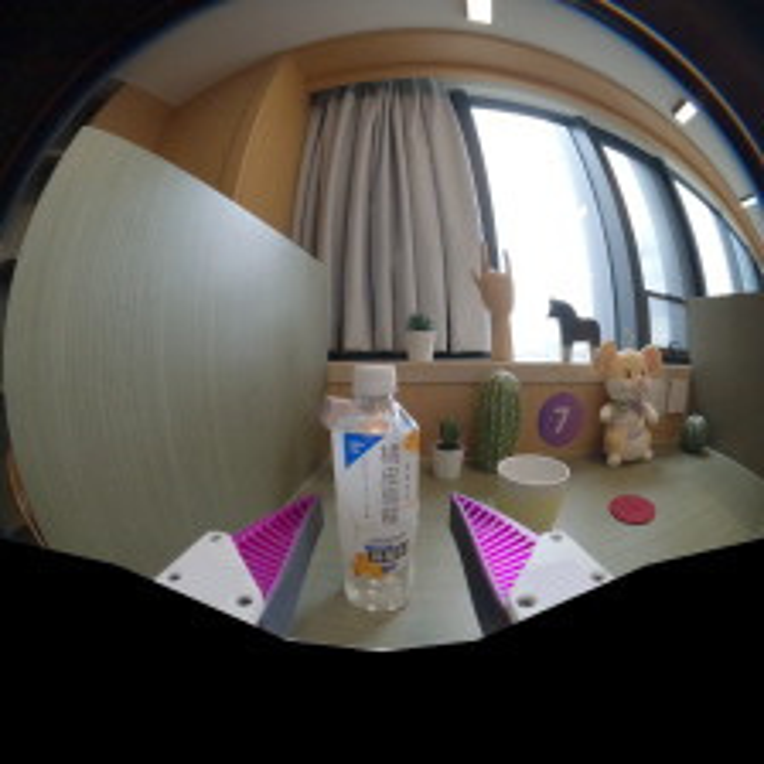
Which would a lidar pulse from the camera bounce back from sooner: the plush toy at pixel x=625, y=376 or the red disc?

the red disc

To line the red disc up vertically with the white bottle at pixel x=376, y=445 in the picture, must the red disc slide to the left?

yes

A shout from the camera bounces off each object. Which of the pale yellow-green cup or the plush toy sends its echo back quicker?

the pale yellow-green cup

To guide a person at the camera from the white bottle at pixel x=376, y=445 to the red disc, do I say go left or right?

right

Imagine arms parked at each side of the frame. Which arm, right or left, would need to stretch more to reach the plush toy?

left

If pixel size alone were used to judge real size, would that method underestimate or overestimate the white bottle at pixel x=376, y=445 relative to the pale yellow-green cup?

overestimate

